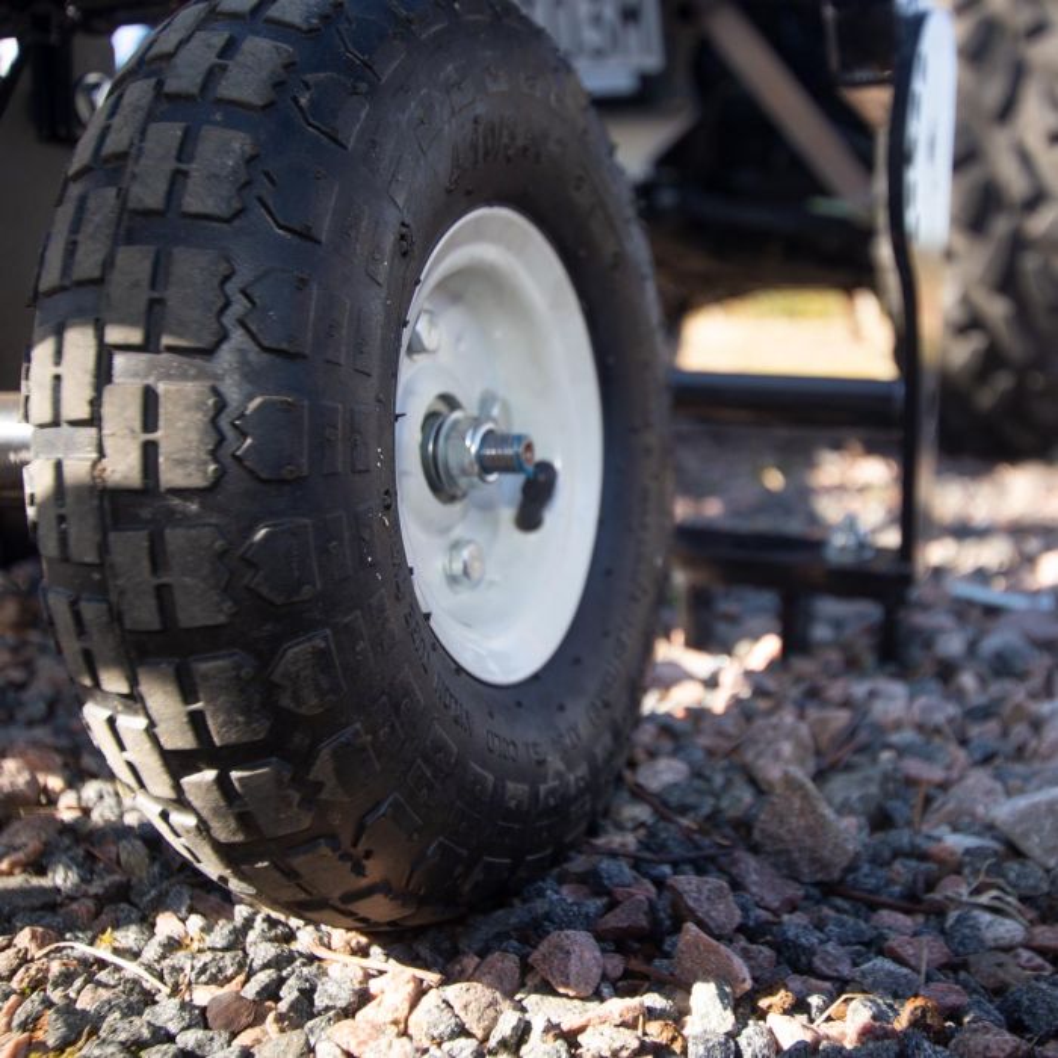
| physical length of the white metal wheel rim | 5 inches |
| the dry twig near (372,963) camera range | 20 inches |
